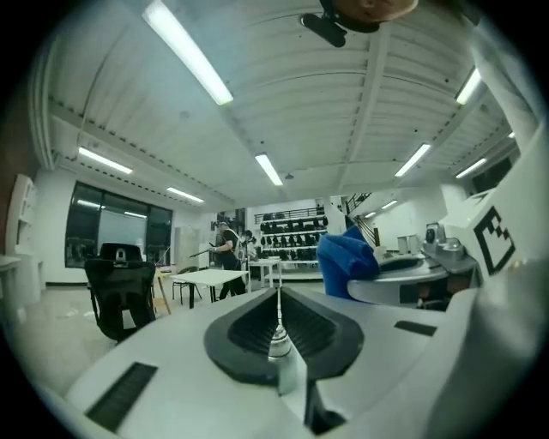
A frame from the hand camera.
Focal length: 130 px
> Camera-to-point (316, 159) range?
Estimated at 2.5m.
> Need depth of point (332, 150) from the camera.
That's 2.3m.
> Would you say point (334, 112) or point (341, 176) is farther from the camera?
I think point (341, 176).
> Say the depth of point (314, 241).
Maybe 3.4m.
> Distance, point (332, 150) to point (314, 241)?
Just about 2.3m.
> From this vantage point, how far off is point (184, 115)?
The camera is 1.3m from point (184, 115).
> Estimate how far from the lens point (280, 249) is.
Maybe 3.6m.
